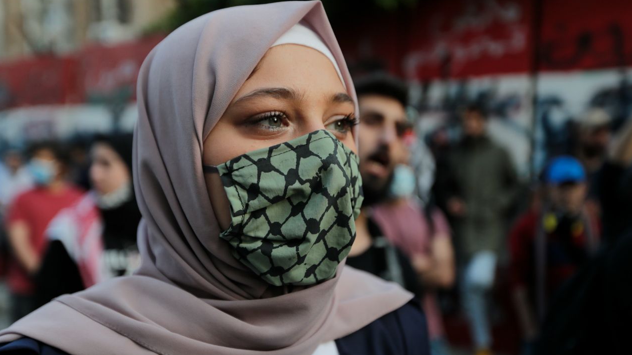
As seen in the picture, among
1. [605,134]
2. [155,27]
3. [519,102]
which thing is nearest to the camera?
[605,134]

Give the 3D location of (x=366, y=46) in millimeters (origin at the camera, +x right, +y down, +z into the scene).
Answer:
(628, -1624, 7837)

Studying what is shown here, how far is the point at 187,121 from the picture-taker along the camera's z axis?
1533 mm

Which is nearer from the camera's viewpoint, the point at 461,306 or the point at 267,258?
the point at 267,258

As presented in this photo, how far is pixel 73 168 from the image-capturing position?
8.73 metres

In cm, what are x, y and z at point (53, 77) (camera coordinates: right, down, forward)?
(-523, -199, 1260)

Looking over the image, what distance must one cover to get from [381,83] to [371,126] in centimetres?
26

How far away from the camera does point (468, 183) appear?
6322mm

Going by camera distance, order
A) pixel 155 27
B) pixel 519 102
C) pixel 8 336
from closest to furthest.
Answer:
pixel 8 336 < pixel 519 102 < pixel 155 27

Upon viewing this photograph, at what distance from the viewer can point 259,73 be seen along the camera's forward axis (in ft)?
5.04

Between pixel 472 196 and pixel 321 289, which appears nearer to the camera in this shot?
pixel 321 289

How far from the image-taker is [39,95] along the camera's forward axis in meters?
13.0

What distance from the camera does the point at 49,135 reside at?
12.8 metres

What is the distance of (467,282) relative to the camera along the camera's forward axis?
6022mm

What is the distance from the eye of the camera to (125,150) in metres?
3.81

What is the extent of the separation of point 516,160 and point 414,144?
106 centimetres

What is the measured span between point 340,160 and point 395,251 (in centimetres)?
155

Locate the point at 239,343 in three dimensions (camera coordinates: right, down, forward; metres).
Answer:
(-0.18, 0.40, 1.53)

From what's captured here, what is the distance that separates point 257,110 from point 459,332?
574 cm

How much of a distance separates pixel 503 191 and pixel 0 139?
11624mm

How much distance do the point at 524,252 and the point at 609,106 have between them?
2148 millimetres

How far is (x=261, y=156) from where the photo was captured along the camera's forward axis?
1.49 metres

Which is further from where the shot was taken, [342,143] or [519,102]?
[519,102]
